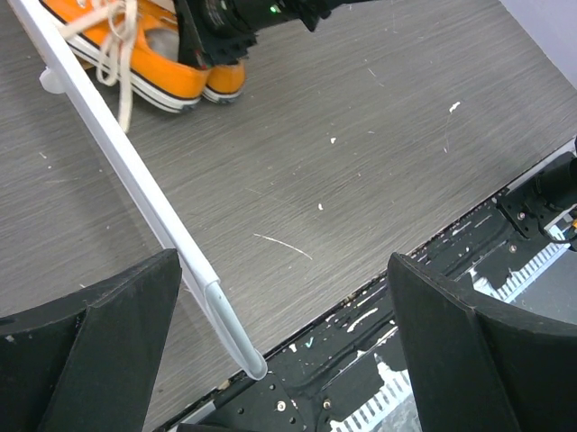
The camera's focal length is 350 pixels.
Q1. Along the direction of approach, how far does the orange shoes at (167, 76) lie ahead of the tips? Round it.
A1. 29 cm

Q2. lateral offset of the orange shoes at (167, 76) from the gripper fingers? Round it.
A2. left: 14 cm

